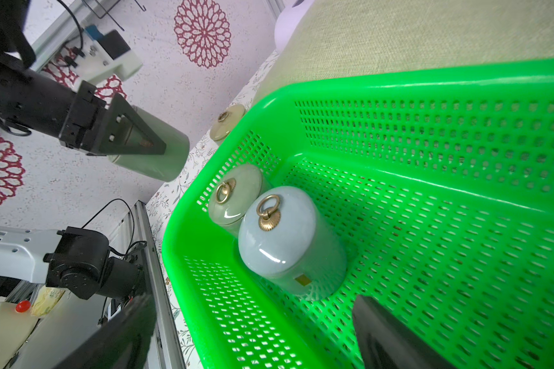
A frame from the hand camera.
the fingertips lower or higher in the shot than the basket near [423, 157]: lower
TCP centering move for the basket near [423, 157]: right: 16.0 cm, then up: 2.1 cm
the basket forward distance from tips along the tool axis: 13.3 cm
